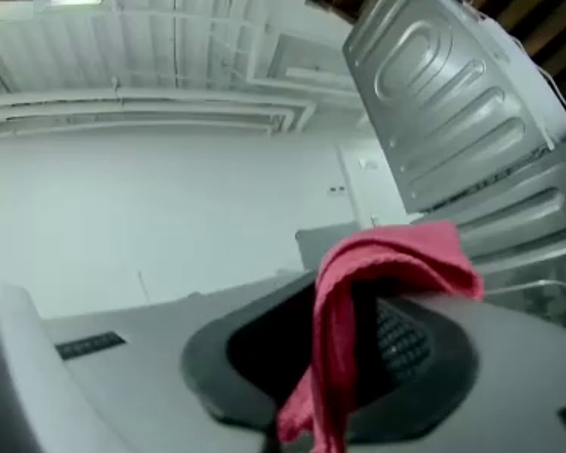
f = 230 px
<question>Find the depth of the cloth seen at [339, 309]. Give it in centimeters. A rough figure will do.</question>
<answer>It's about 11 centimeters away.</answer>
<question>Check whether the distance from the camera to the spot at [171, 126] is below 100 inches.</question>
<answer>yes</answer>
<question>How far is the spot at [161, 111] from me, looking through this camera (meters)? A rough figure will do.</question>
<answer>Maybe 1.85 meters.</answer>
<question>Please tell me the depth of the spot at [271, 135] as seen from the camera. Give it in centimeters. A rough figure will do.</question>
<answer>Around 232 centimeters.</answer>
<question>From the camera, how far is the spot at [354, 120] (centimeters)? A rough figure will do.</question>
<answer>It's 256 centimeters away.</answer>
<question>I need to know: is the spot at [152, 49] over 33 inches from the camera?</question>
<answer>yes</answer>
